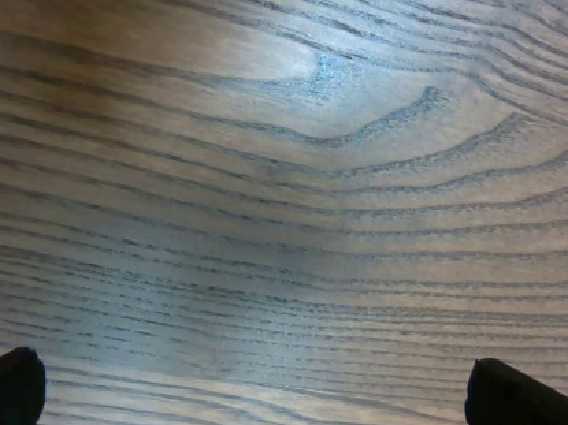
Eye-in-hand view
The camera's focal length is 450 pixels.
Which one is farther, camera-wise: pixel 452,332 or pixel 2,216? pixel 452,332
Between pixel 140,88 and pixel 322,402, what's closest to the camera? pixel 140,88
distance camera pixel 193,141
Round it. 5 inches
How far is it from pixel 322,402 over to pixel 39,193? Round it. 5 inches
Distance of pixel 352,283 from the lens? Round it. 6 inches
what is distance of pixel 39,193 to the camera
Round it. 5 inches
